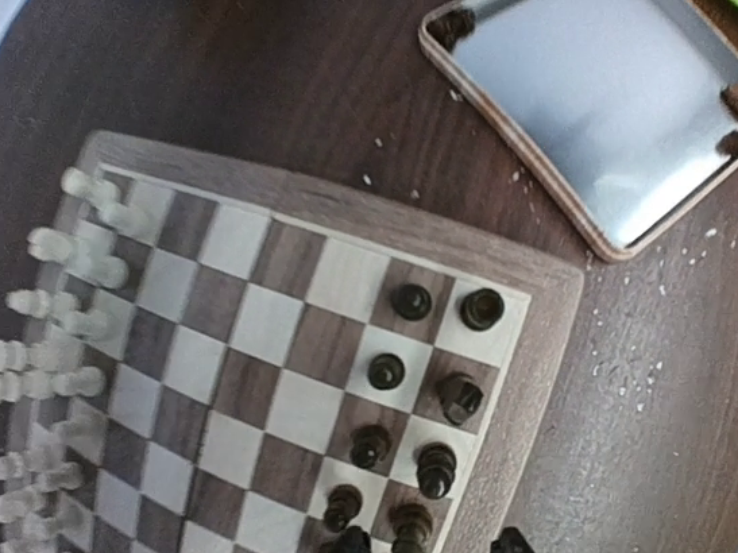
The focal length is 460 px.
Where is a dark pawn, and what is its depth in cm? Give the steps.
Location: (436, 460)
Edges: (417, 471), (455, 471)
Apparent span = 455 - 417 = 38 px
True span: about 1.4 cm
Distance from the camera = focal length * true span / apparent span = 460 * 1.4 / 38 = 16.9 cm
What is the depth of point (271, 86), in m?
0.23
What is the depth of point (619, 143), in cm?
21.9
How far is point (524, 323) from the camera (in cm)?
19.1
